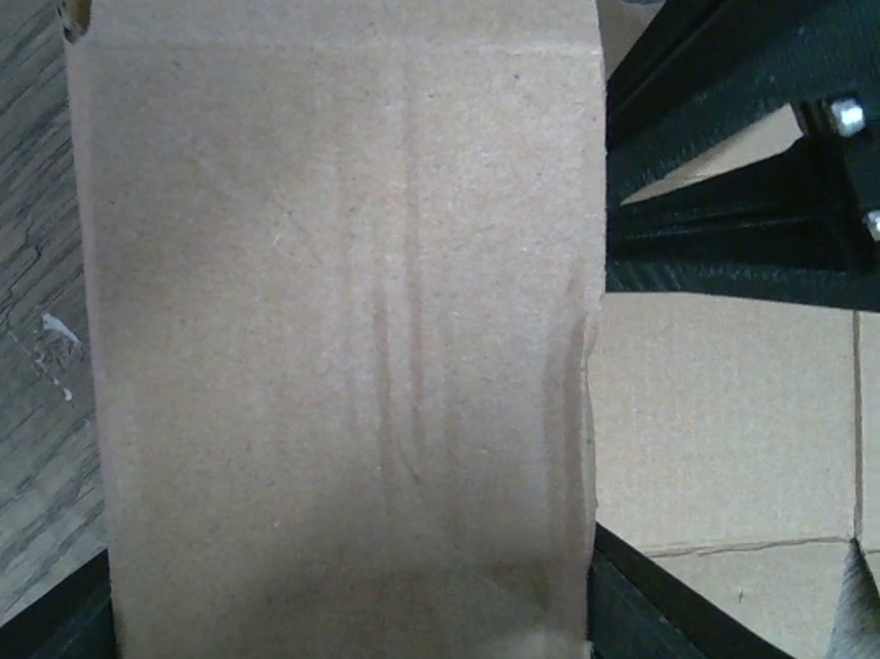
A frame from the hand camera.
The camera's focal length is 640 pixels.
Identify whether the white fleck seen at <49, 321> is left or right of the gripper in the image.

left

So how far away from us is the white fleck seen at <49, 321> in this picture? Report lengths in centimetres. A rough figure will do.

17 centimetres

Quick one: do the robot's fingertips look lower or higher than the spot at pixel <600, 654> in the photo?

higher

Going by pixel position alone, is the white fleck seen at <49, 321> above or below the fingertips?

above

